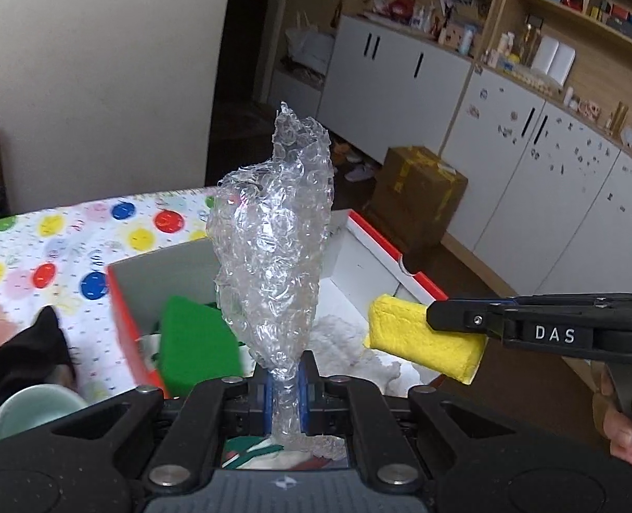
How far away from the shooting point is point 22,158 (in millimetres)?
906

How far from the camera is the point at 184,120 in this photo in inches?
48.16

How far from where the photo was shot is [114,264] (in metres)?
0.294

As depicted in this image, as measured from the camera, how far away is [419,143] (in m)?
2.009

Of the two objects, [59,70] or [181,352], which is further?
[59,70]

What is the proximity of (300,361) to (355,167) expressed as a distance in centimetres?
244.5

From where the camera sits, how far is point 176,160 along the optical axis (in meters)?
1.303

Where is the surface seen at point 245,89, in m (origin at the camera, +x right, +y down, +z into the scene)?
(-0.561, -1.381, 2.960)

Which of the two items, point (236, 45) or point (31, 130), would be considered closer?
point (31, 130)

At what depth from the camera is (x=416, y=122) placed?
1.984 m

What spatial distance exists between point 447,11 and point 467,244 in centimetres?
139.5

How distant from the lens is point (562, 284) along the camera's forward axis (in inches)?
61.22

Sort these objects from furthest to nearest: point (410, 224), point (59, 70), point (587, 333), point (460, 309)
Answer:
point (410, 224)
point (59, 70)
point (460, 309)
point (587, 333)

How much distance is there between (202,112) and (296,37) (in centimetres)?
184.5

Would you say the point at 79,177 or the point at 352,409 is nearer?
the point at 352,409

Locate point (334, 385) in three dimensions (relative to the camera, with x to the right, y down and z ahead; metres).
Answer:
(0.006, 0.036, 0.104)

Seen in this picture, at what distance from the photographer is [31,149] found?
2.997ft

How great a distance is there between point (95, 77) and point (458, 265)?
5.969ft

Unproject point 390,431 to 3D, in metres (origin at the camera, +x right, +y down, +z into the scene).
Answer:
(0.016, 0.036, 0.074)

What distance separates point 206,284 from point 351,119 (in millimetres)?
2204

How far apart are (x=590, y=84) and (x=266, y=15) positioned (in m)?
2.324

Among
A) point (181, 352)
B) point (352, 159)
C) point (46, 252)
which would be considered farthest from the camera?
point (352, 159)

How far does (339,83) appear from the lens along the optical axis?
2340mm
